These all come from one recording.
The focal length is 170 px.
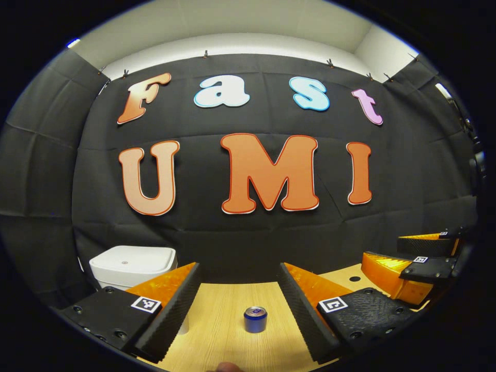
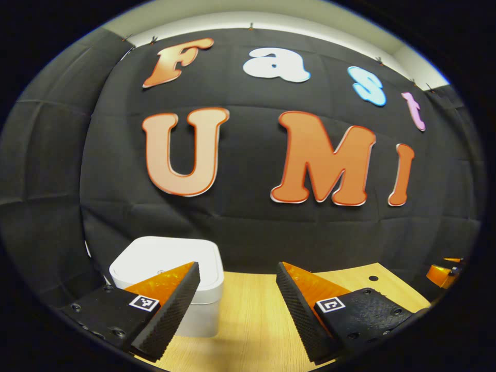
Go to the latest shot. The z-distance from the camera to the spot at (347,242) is 43 centimeters.
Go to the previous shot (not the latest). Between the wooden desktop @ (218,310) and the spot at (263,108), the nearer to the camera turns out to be the wooden desktop @ (218,310).
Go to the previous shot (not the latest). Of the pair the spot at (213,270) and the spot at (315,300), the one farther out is the spot at (213,270).
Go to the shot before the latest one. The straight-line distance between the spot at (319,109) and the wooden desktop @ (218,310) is 103 centimeters.
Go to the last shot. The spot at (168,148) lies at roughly 37 centimeters from the camera.
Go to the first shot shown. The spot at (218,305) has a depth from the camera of 47 centimeters.
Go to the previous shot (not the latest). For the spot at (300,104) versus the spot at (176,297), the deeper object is the spot at (300,104).
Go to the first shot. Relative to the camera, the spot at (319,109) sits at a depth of 63 centimeters.
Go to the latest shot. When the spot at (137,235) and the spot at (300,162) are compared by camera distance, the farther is the spot at (137,235).
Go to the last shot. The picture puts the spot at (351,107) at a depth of 34 centimeters.
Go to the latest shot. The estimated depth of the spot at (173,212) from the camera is 41 centimeters.
